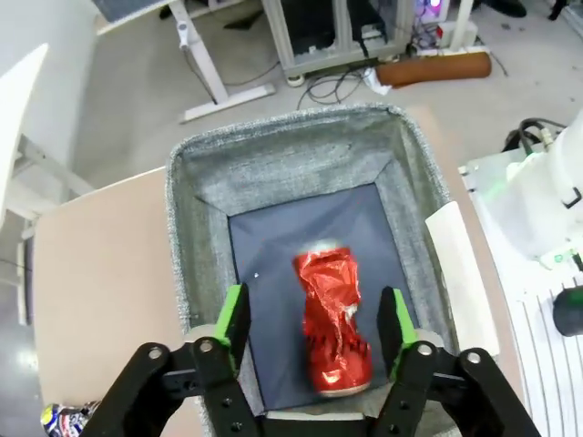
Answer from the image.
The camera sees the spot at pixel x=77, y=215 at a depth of 38.7 cm.
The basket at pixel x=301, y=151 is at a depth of 30.9 cm.
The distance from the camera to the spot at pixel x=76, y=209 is 39.0 cm.
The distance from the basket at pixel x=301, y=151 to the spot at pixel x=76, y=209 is 32.2 cm.
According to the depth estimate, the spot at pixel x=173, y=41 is 177.1 cm from the camera.
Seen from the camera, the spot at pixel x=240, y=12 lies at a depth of 178.5 cm.
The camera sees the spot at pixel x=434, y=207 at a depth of 26.2 cm.
